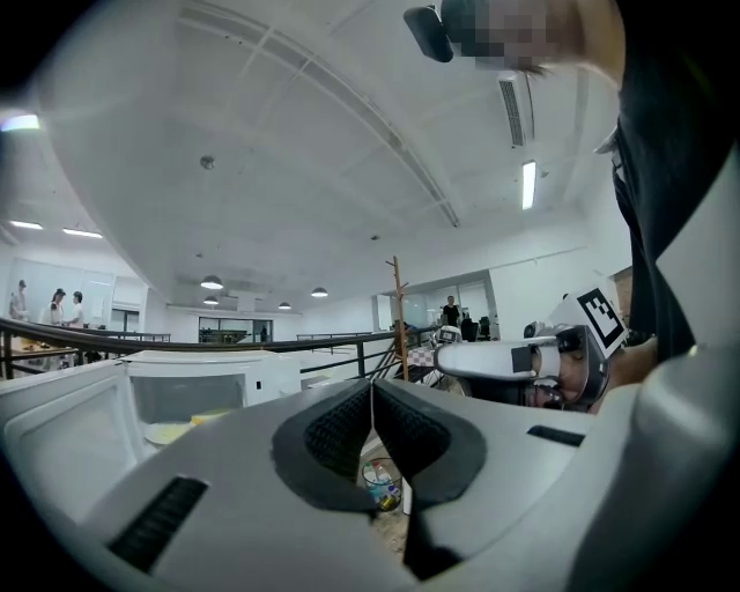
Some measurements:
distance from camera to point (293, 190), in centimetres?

Around 277.0 cm.

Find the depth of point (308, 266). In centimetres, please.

Around 585.0 cm.

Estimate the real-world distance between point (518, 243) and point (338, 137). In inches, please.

Around 158.6 in.

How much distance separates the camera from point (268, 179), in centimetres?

Around 242.3 cm.

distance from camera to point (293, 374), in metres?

Around 0.430 m.

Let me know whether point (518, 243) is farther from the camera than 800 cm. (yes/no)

No.

